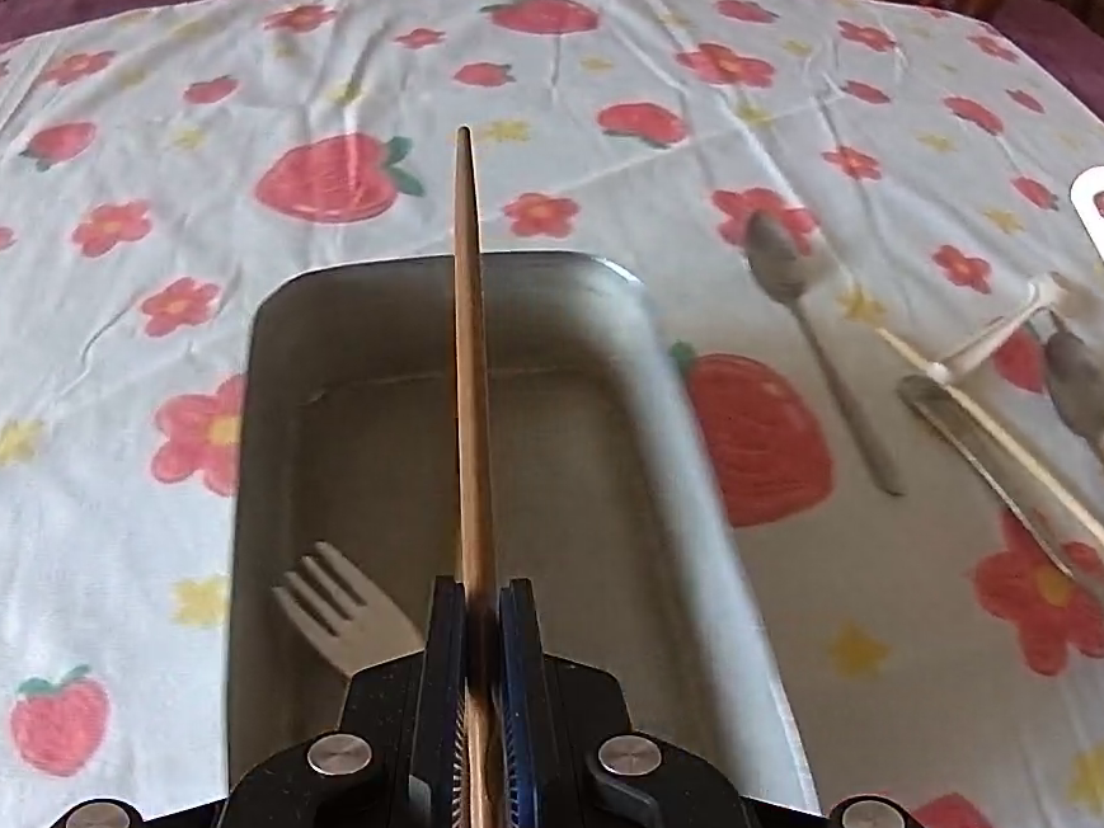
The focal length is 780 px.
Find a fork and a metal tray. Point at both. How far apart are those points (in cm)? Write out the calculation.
Fork: at (339, 607), depth ≈ 20.5 cm
Metal tray: at (600, 469), depth ≈ 25.6 cm
Difference across the image ≈ 8.5 cm
Depth difference = 25.6 - 20.5 = 5.1 cm
Total distance = sqrt(difference across the image^2 + depth difference^2) = sqrt(8.5^2 + 5.1^2) = 9.9 cm
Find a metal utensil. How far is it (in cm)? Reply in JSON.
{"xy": [776, 269], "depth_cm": 32.7}
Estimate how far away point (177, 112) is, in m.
0.42
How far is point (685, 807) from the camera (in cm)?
7.0
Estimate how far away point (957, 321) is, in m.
0.31
